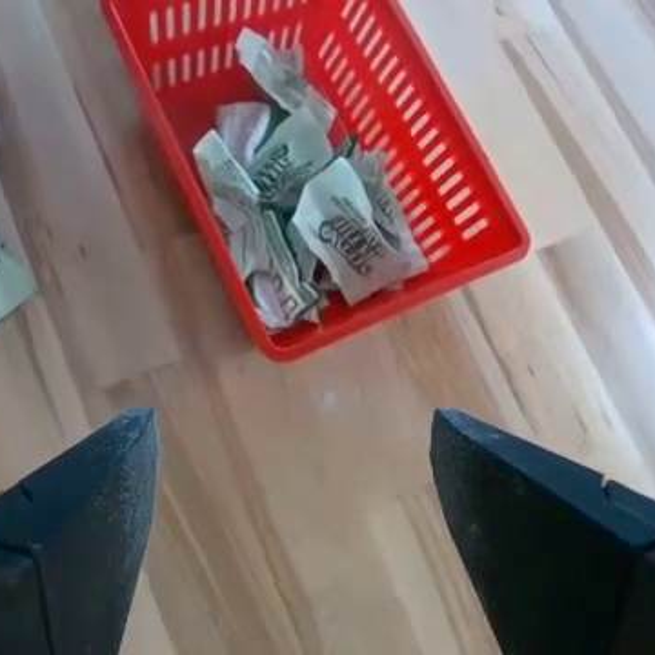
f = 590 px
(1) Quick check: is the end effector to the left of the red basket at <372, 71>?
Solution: Yes
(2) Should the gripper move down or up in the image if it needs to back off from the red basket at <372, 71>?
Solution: Down
